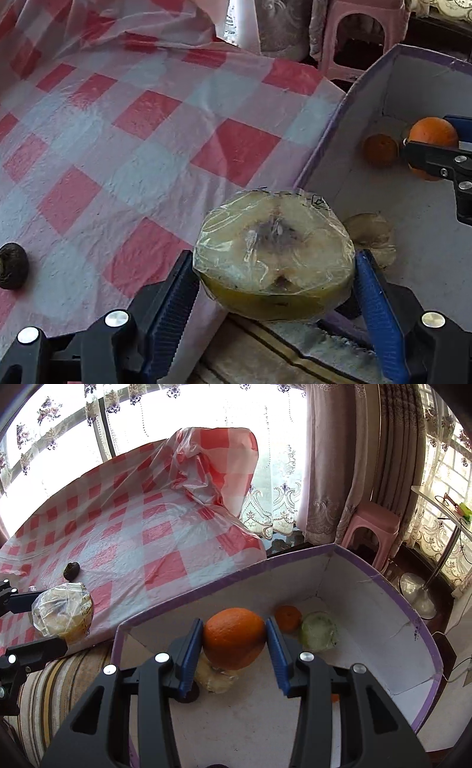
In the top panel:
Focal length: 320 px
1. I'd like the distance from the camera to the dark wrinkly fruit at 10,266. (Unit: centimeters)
20.9 centimeters
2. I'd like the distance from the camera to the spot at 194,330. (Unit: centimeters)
18.5 centimeters
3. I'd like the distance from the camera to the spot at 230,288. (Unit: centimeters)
10.2 centimeters
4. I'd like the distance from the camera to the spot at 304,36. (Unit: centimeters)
112.2 centimeters
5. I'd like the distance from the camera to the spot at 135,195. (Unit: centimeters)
25.1 centimeters
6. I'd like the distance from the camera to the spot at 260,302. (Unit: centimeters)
10.0 centimeters
